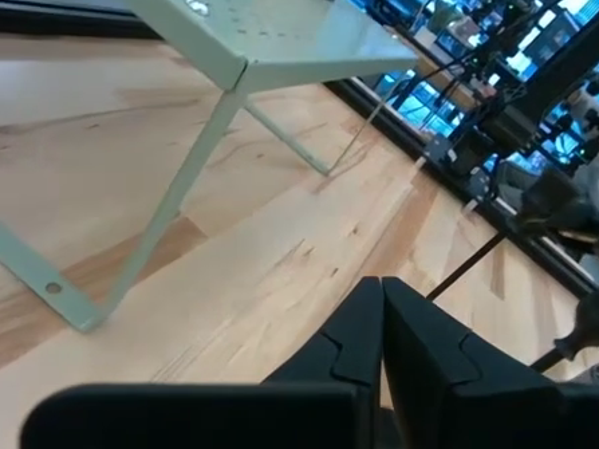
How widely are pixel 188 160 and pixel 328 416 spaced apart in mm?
142

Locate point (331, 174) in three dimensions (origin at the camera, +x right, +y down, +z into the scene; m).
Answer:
(0.037, -0.056, 0.486)

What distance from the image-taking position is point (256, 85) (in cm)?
15.6

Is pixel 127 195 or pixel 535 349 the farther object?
pixel 535 349

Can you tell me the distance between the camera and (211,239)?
1.030 feet

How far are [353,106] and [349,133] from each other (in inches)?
4.70

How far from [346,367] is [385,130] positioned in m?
0.68

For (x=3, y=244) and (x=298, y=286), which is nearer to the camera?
(x=3, y=244)

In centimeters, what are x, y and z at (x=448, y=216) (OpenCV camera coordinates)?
(20.9, -1.1, 59.0)

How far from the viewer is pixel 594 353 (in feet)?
1.74

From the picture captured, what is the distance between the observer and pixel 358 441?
0.04 m

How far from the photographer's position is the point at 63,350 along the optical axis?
214 mm

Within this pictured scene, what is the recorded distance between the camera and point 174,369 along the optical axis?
236mm

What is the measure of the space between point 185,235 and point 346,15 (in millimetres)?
208

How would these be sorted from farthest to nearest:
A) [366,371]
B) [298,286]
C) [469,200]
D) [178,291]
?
[469,200] → [298,286] → [178,291] → [366,371]

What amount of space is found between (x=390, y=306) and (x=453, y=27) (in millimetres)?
2361

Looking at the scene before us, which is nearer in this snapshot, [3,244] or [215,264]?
[3,244]

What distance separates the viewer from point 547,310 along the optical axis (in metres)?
0.55

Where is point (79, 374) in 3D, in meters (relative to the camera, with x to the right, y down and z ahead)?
(-0.100, 0.069, 0.209)

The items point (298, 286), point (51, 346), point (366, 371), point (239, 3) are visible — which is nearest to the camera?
point (366, 371)

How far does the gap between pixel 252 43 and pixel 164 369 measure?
0.553 ft

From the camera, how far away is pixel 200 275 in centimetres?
28.7

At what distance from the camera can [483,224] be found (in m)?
0.65
